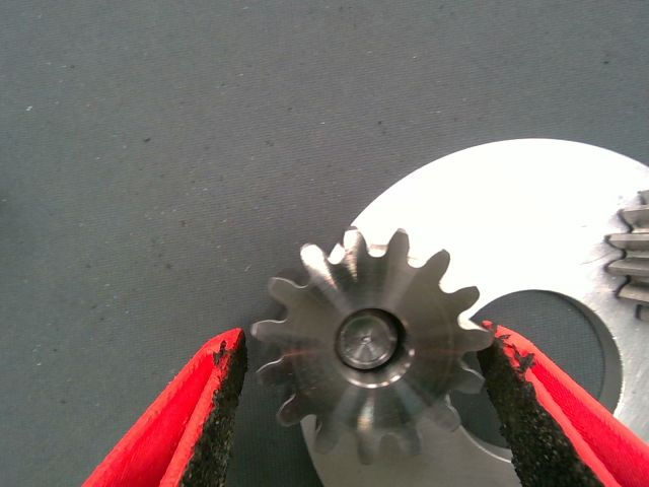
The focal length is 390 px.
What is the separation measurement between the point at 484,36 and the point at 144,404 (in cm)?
15.3

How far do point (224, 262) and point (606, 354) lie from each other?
0.118 m

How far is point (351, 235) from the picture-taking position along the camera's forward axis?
8.0 centimetres

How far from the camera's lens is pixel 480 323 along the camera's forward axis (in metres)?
0.112

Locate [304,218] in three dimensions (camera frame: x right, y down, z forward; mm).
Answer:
(-8, -6, 118)

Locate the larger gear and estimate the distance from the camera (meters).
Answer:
(304, 350), 0.080 meters

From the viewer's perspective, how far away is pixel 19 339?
0.118 meters

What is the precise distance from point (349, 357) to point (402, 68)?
87 mm

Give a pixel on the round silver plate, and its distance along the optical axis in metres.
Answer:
[527,222], 0.111 metres

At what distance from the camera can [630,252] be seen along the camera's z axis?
0.358 ft

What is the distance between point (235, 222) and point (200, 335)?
3.6cm

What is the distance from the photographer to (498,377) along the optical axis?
0.291 feet

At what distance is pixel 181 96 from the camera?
0.118m

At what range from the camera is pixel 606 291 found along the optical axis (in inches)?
4.38

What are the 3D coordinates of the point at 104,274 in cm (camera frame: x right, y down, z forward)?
(-6.9, 1.1, 11.8)

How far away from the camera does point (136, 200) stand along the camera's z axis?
0.387ft
